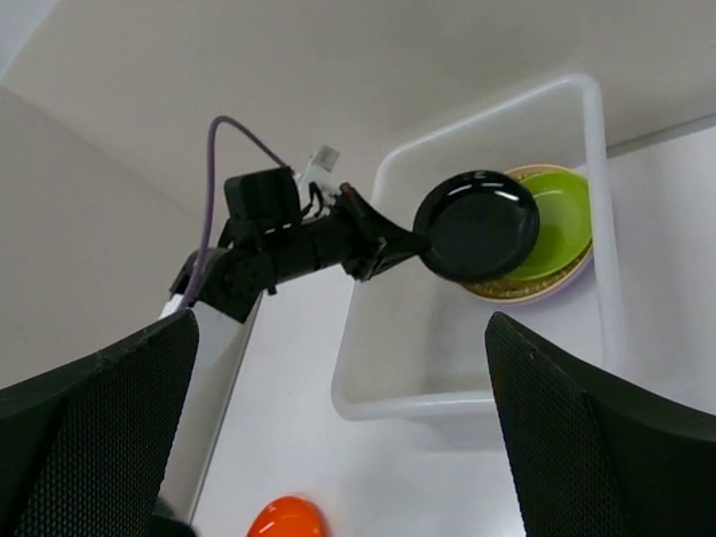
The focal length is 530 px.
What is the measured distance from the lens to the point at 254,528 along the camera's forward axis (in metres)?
0.720

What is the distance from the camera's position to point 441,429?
2.042 ft

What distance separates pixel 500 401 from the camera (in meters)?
0.133

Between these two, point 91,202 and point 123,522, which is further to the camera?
point 91,202

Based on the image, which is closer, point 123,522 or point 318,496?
point 123,522

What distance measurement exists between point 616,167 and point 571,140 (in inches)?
2.54

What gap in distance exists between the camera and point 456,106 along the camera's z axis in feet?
2.202

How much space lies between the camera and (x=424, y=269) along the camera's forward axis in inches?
29.18

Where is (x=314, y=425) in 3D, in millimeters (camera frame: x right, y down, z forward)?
(-63, 227, 765)

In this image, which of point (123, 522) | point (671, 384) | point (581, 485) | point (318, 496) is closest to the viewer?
point (581, 485)

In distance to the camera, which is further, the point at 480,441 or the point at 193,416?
the point at 193,416

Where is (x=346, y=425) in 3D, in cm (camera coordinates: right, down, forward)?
(-1.6, 21.5, 72.3)

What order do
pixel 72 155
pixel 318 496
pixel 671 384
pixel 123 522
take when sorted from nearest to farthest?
pixel 123 522 < pixel 671 384 < pixel 318 496 < pixel 72 155

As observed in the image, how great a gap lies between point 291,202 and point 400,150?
263mm

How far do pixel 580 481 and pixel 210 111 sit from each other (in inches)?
30.37

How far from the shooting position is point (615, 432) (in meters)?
0.073

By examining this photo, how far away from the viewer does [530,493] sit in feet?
0.359

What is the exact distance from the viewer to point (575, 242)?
587mm

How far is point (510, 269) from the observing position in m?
0.589

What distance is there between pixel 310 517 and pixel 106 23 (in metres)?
0.683

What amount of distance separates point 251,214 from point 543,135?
0.383 metres

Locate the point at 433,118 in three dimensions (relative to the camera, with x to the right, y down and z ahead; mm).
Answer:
(101, -201, 697)

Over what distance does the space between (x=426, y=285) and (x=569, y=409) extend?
0.647 meters
